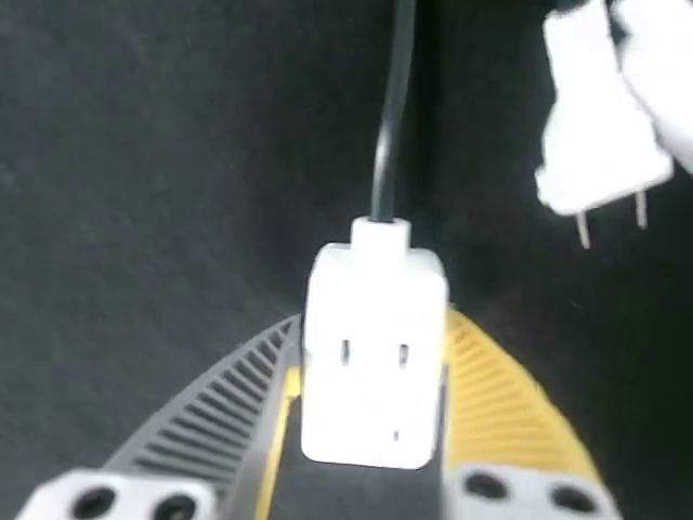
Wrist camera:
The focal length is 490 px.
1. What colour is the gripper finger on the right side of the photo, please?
Yellow
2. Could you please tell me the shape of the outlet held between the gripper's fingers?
A rounded rectangle
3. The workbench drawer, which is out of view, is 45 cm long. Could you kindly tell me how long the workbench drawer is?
45 cm
4. Who's closer to the camera, the spot at pixel (484, 326) or the outlet socket seen at (374, 359)?
the outlet socket seen at (374, 359)
5. Tell me the distance from the camera to the spot at pixel (367, 321).
101 millimetres
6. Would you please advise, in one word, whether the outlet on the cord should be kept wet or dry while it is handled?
Dry
